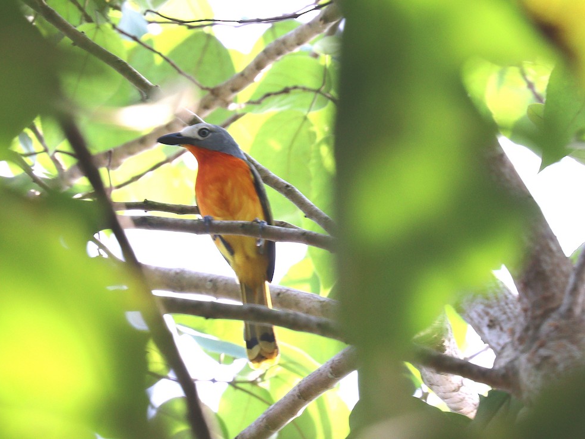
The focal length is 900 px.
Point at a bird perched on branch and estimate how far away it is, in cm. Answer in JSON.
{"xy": [234, 202], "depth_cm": 63.7}
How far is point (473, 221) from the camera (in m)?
0.242
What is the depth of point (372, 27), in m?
0.240
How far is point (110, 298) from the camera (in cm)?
24.1
